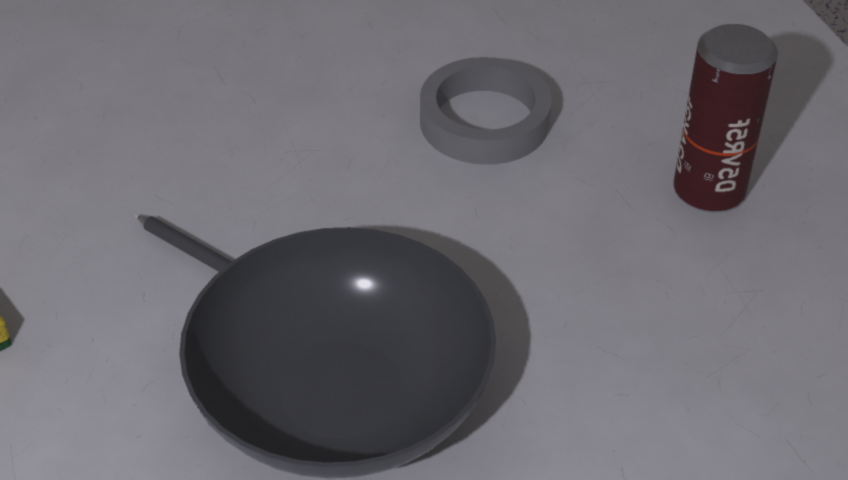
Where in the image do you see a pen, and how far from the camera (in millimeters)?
(183, 242), 958 millimeters

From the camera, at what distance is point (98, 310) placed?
0.927m

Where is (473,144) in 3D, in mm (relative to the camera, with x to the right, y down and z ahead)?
(37, -71, 1019)

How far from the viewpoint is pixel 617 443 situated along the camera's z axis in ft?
2.786

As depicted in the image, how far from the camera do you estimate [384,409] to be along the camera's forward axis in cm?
86.2

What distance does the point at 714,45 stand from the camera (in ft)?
3.004

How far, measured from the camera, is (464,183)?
1.017 metres

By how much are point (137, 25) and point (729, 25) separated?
50.2cm

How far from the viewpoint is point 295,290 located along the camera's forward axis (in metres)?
0.910

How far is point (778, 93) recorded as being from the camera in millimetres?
1093

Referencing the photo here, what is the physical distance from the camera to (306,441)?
0.844 metres

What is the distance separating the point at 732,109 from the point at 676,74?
19.3 centimetres

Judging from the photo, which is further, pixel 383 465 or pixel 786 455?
pixel 786 455

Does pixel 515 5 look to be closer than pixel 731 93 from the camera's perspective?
No

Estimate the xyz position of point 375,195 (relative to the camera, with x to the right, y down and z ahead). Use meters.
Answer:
(-0.036, -0.033, 1.008)

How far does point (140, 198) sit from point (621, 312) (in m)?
0.358

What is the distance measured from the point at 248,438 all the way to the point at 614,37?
50.4 cm

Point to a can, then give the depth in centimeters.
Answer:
(724, 116), 92.8 centimeters
